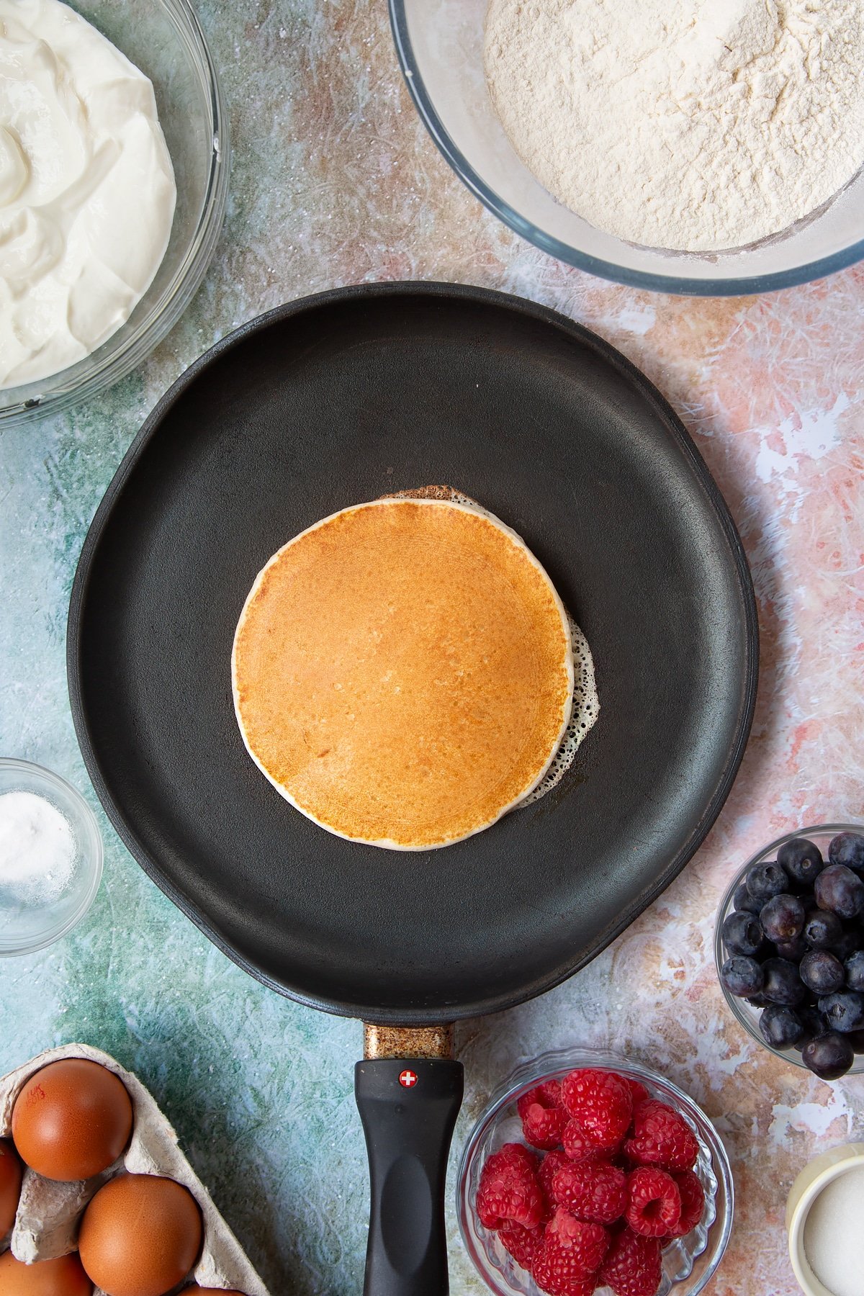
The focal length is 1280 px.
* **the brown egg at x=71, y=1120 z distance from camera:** 17.3 in
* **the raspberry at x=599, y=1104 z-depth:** 16.5 in
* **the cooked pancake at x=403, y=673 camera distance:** 17.7 in
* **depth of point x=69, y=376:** 18.1 in
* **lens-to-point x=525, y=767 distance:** 17.8 in
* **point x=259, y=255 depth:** 18.6 in
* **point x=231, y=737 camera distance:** 18.6 in
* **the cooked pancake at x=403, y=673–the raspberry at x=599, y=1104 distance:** 6.2 in
